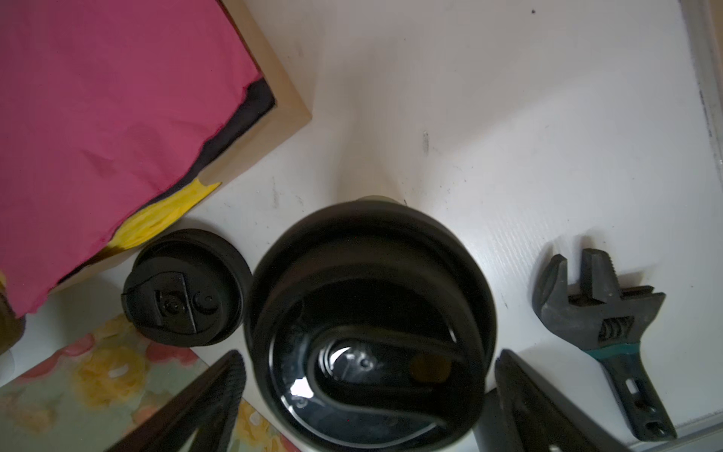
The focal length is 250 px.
**Question:** In this picture, the loose lid at (183,289) is left of the gripper or right?
**Answer:** left

**Question:** Along the approach axis, how far is the bag at (98,383) ahead of the jaws (cm)?
**Answer:** 4.5 cm

**Question:** How far must I push the gripper forward so the fingertips line up with the loose lid at (183,289) (cm)?
**Answer:** 8.1 cm

**Question:** What is the two-direction offset between the gripper axis and the bag at (98,383) (cm)?
**Answer:** left by 18.0 cm, down by 7.9 cm

